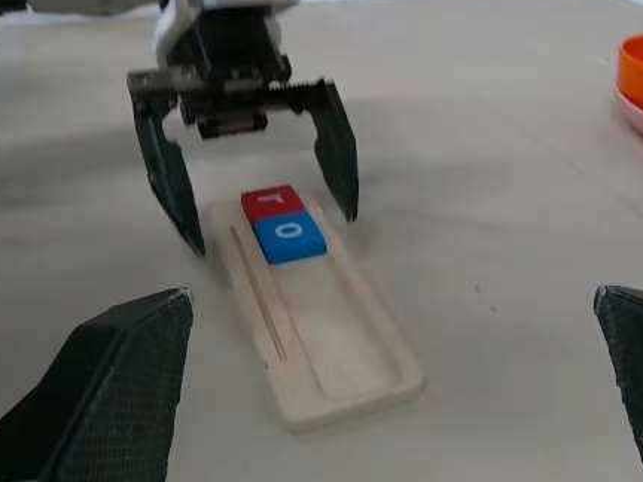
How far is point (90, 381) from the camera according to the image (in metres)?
0.066

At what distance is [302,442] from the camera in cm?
21.3

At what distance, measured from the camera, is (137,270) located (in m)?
0.292

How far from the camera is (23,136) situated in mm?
415

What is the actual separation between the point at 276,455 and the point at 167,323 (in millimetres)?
136

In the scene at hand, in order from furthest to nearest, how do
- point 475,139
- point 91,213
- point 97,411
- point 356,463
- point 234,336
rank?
point 475,139 > point 91,213 > point 234,336 > point 356,463 > point 97,411

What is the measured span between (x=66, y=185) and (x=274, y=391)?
0.208 metres

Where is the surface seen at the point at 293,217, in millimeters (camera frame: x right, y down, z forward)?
(-14, -12, 308)

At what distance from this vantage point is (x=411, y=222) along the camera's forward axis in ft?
1.064

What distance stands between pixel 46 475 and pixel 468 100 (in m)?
0.457

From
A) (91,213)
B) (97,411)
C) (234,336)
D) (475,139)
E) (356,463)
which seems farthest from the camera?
(475,139)

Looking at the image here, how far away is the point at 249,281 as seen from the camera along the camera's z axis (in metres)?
0.283

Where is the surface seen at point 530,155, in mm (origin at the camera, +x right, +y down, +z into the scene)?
(141, -58, 393)

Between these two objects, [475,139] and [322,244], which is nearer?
[322,244]

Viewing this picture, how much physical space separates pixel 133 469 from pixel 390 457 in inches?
5.92

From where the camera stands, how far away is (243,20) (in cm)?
26.1

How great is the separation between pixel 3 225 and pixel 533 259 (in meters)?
0.284

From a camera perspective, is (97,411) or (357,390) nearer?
(97,411)

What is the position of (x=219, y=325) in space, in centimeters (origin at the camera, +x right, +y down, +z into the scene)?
(-4.5, 3.7, 26.1)

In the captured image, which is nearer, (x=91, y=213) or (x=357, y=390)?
(x=357, y=390)

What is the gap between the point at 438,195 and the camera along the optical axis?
13.64 inches

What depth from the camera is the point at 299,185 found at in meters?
0.357

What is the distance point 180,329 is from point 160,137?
20.0cm
